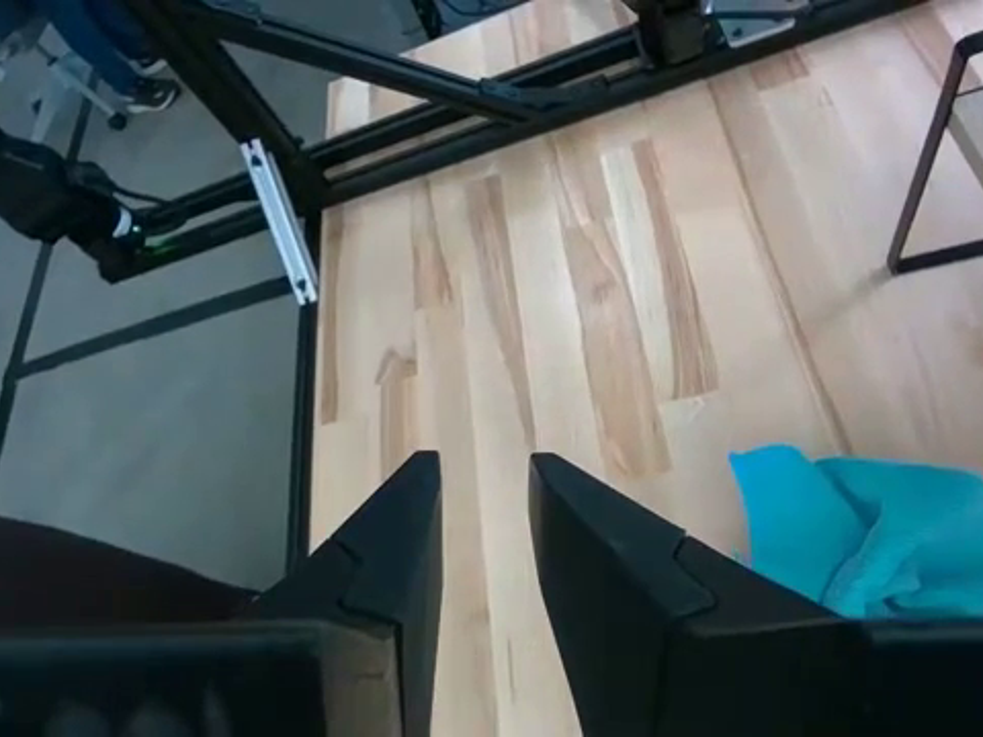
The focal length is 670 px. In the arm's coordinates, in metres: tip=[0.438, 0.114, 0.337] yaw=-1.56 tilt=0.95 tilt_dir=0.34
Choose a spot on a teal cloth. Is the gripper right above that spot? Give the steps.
Teal cloth: at (887, 539)
Where the gripper would land: (701, 667)
Gap right in the picture ≈ 0.098 m
Gap up in the picture ≈ 0.045 m
Picture right, in the arm's axes = (cos(yaw), sin(yaw)) = (cos(-1.56), sin(-1.56)) = (0.011, -1.000)
Picture up, in the arm's axes = (-sin(yaw), cos(yaw)) = (1.000, 0.011)
Move = gap right × picture right + gap up × picture up = 0.098 × (0.011, -1.000) + 0.045 × (1.000, 0.011) = (0.046, -0.098) m
Goal = tip + move = (0.438, 0.114) + (0.046, -0.098) = (0.484, 0.016) m
Distance to move = √(0.046² + (-0.098)²) = 0.108 m
Lined up (within 0.02 m)? 0.108 ≥ 0.02, so no
